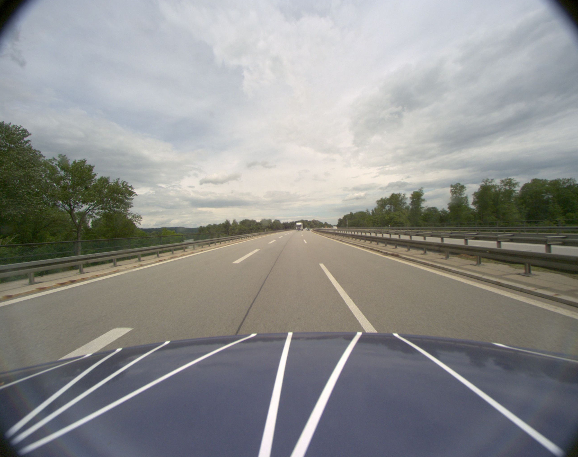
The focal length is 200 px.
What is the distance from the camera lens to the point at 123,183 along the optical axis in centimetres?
4724

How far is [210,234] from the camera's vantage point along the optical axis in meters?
20.1

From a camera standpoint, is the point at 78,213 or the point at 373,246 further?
the point at 78,213

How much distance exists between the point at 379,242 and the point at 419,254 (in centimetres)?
331

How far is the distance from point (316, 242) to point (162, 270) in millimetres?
15481

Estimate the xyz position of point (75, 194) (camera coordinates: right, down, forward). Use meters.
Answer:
(-43.48, -6.88, 42.08)

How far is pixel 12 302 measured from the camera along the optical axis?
4.82 metres

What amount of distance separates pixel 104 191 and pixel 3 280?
53915 millimetres

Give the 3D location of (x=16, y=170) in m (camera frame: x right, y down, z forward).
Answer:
(-36.77, -7.79, 27.93)

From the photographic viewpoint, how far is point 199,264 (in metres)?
9.71

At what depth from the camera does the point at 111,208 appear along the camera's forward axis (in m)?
46.4

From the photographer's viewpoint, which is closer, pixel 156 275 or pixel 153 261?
pixel 156 275

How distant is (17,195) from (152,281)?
138ft

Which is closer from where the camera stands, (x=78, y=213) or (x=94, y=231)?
(x=78, y=213)

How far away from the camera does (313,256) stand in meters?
11.5

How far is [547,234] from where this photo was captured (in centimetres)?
1695

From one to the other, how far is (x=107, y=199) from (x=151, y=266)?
2005 inches

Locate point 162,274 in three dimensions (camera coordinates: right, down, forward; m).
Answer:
(-4.73, 1.72, 7.65)

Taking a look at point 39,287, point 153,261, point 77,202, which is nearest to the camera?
point 39,287

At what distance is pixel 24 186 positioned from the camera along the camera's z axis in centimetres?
3116

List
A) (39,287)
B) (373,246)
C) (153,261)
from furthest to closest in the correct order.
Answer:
(373,246), (153,261), (39,287)

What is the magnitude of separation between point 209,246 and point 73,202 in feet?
164

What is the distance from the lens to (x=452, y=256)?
6901 millimetres
